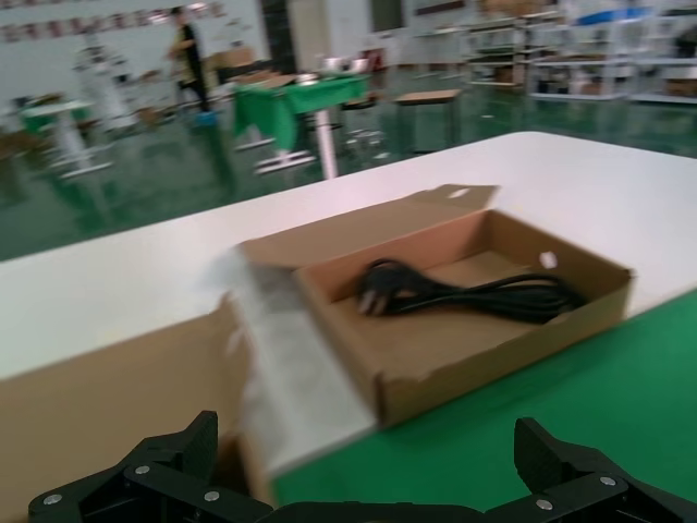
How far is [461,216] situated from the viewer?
458 millimetres

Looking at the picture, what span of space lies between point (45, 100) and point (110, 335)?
671.9cm

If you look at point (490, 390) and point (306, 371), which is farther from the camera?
point (306, 371)

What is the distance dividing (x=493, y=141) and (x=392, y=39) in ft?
20.15

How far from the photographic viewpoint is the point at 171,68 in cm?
597.8

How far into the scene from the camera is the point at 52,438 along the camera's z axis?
305mm

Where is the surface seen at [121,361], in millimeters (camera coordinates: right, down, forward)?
(-203, 92, 383)

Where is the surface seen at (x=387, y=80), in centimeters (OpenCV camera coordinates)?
(60.7, -260.8, 621.2)

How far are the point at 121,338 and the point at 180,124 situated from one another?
264.78 inches

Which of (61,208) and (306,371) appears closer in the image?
(306,371)

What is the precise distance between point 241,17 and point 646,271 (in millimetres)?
6611

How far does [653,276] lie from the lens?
0.41 m

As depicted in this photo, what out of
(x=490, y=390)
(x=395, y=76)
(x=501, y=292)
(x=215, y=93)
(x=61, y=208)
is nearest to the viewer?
(x=490, y=390)

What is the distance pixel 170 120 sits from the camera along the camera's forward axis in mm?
6388

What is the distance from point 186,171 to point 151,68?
2.79 metres

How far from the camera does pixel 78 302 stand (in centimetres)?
50.7

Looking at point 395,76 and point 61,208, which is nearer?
point 61,208

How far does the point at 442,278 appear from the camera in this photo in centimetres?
44.5

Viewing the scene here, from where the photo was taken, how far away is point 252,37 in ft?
19.61

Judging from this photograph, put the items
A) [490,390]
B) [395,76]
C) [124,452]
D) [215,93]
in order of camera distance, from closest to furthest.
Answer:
[124,452] < [490,390] < [215,93] < [395,76]

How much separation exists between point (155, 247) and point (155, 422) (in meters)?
0.37

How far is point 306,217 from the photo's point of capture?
25.24 inches

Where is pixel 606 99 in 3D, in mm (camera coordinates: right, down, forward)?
(2519, -1539, 4086)
